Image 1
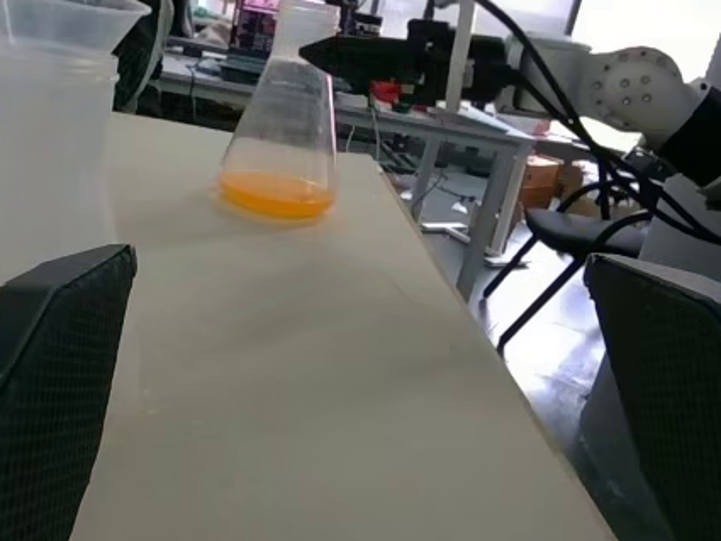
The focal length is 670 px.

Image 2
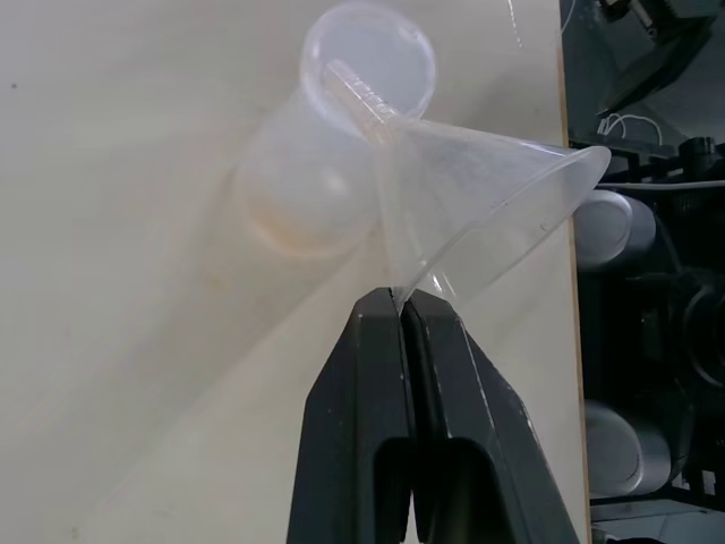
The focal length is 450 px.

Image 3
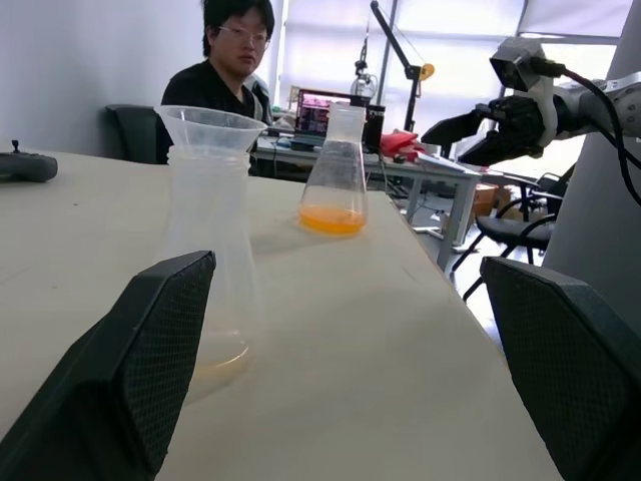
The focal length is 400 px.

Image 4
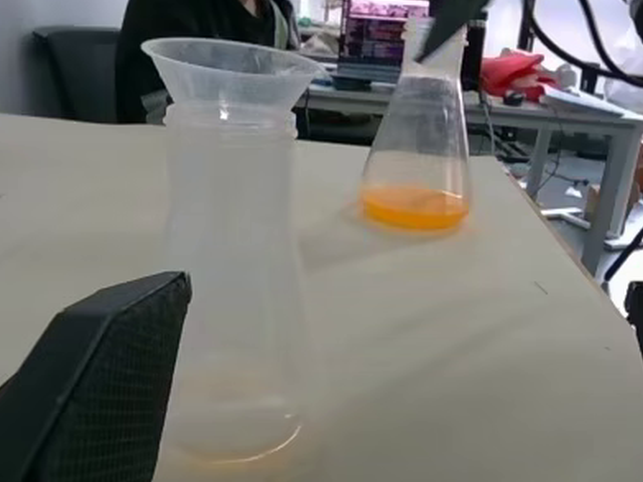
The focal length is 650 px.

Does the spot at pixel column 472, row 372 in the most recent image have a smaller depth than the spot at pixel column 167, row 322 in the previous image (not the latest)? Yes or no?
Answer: no
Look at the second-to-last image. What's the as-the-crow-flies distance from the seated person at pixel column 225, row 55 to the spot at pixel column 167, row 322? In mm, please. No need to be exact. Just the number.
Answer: 1086
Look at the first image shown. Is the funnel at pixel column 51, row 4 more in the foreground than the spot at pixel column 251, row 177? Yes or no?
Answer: yes
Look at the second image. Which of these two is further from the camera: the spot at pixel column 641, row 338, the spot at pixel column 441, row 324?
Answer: spot at pixel column 641, row 338
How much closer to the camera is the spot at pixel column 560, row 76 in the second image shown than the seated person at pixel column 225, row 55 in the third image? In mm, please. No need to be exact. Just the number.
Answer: 667
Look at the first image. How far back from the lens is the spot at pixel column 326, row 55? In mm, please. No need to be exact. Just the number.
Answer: 458
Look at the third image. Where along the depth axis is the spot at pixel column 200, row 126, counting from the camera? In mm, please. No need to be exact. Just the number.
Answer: 178
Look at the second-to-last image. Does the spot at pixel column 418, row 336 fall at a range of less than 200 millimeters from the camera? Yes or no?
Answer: no
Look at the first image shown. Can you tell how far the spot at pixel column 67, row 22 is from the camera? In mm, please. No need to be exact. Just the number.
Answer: 168
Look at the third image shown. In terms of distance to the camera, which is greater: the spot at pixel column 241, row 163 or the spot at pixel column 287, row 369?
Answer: spot at pixel column 287, row 369
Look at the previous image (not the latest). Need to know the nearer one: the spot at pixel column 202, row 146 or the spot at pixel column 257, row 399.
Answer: spot at pixel column 202, row 146
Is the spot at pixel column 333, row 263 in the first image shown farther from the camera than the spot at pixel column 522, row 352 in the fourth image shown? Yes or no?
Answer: yes
